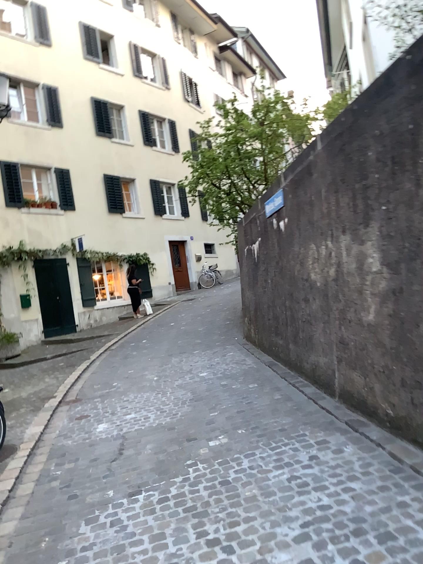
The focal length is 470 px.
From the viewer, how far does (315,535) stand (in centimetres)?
232

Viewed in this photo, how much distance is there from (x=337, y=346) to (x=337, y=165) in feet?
5.21

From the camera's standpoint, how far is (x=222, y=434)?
390 centimetres

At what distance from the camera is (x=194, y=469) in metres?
3.31

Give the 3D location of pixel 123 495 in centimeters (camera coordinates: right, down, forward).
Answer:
(-57, 144, 307)

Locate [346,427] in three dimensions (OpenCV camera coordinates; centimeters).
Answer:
(104, 117, 361)

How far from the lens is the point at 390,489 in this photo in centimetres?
266

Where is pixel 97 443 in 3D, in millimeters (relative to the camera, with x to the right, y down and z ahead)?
(-1009, 1483, 4164)

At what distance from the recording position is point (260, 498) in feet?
9.07

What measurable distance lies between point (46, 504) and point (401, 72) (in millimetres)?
3655

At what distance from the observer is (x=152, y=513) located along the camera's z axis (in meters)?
2.78

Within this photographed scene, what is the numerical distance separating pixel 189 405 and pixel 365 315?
7.00 feet

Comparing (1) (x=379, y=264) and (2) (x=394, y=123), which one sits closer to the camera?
(2) (x=394, y=123)

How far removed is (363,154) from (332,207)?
673 millimetres

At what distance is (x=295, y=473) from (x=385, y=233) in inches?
68.4

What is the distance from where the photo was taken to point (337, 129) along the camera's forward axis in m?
4.05

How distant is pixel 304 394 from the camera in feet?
15.0

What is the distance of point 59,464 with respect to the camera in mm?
3779

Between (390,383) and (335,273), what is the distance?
3.84ft
